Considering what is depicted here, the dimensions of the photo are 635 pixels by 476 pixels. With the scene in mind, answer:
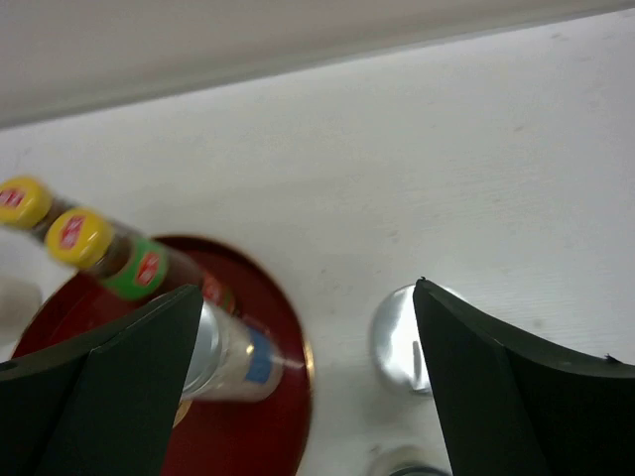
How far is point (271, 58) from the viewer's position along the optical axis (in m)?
0.516

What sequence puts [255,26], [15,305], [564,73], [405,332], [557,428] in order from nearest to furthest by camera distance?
[557,428], [405,332], [15,305], [564,73], [255,26]

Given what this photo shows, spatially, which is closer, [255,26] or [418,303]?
[418,303]

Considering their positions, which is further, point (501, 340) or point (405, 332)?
point (405, 332)

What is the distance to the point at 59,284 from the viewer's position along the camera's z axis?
42.8cm

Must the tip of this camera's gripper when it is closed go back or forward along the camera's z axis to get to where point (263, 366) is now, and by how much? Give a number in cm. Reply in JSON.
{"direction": "forward", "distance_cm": 14.2}

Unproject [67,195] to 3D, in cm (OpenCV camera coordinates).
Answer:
(-30.9, -5.6, 47.5)

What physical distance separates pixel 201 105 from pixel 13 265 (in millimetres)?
292

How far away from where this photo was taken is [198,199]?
440mm

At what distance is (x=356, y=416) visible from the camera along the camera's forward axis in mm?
327

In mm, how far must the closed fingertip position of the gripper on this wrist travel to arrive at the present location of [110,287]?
152

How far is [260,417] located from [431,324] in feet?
0.852

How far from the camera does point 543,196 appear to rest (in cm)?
37.5

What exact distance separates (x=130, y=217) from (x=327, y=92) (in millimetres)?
275

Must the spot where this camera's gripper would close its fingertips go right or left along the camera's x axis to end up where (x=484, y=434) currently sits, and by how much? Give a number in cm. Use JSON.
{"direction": "right", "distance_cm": 4.2}

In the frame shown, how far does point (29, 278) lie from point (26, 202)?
27.4cm

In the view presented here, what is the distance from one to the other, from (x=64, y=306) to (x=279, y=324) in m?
0.231

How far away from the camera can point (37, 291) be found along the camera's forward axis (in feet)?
1.394

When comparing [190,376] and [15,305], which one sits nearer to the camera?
[190,376]

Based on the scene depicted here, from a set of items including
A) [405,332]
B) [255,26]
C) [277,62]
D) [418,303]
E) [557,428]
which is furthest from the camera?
[277,62]

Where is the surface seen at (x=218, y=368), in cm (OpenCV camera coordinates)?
(-5.7, 7.3, 22.2)

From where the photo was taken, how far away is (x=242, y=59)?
517 millimetres

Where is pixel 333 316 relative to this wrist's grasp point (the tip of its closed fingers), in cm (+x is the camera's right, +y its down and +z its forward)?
(1.9, 5.1, 21.4)

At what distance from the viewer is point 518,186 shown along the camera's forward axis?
0.383m

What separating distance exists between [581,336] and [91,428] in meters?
0.362

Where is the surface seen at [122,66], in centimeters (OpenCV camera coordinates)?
(-26.0, -23.1, 51.0)

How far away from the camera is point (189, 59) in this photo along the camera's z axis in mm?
508
